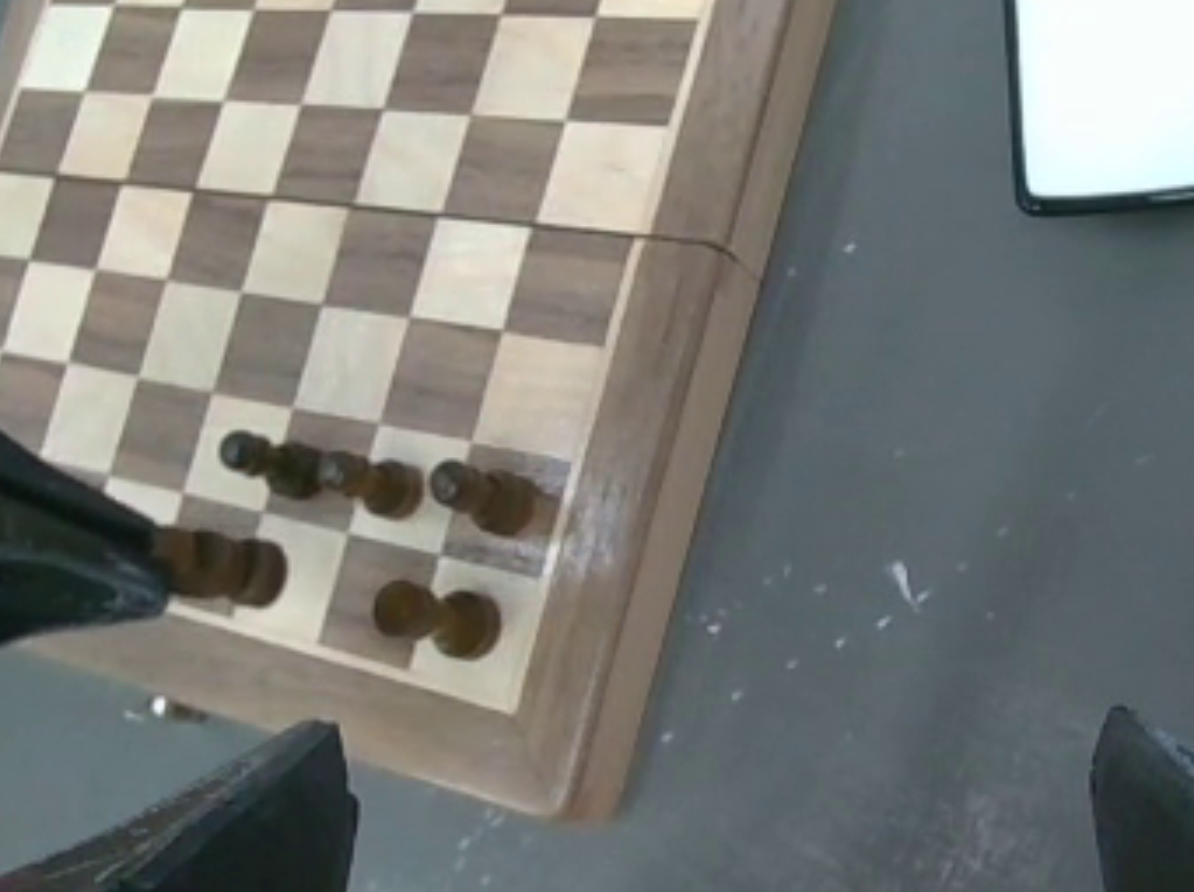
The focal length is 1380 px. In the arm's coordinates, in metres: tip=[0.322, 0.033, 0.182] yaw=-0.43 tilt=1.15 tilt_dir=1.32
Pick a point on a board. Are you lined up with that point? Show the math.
Board: at (421, 197)
Where the gripper would land if lowered straight down: (1019, 835)
Error right in the picture ≈ -0.149 m
Error up in the picture ≈ 0.169 m
Picture right, in the arm's axes = (cos(yaw), sin(yaw)) = (cos(-0.43), sin(-0.43)) = (0.909, -0.417)
Picture up, in the arm's axes = (-sin(yaw), cos(yaw)) = (0.417, 0.909)
Move = error right · picture right + error up · picture up = -0.149 · (0.909, -0.417) + 0.169 · (0.417, 0.909) = (-0.065, 0.216) m
Goal = tip + move = (0.322, 0.033) + (-0.065, 0.216) = (0.257, 0.249) m
Length of the move = √((-0.065)² + 0.216²) = 0.226 m
Lined up (within 0.02 m)? 0.226 ≥ 0.02, so no
